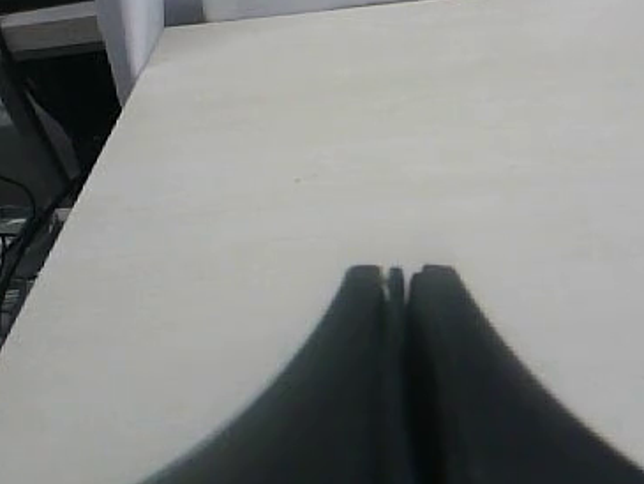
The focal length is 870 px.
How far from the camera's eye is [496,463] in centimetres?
7.1

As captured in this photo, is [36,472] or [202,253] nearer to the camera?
[36,472]

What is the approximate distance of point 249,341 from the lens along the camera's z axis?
40.9cm

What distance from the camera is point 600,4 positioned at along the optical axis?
0.606 metres

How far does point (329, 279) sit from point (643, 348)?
0.151m

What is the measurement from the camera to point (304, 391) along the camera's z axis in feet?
0.276

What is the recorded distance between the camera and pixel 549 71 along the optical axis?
544 mm

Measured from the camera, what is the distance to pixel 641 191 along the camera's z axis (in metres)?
0.436

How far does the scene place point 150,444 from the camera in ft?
1.233

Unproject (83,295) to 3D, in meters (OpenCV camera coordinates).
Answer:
(-0.117, 0.025, 0.456)

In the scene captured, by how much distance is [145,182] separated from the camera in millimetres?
527

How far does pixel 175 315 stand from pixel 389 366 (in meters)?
0.349

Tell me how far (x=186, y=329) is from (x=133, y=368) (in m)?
0.029

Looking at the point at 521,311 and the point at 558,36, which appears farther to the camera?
the point at 558,36

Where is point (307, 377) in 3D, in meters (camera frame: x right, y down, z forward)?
(-0.001, 0.013, 0.087)

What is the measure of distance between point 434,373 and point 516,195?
1.241ft

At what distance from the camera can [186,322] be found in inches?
16.84

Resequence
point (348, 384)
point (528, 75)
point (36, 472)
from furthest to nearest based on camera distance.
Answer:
1. point (528, 75)
2. point (36, 472)
3. point (348, 384)

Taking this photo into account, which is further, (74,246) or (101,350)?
(74,246)

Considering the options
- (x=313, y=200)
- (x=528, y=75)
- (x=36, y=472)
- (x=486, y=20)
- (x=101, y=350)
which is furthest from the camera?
(x=486, y=20)

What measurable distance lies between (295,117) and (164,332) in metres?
0.186

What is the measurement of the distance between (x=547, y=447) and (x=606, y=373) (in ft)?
0.981

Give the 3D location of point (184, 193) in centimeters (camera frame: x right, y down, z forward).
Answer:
(-7.9, -2.9, 51.2)
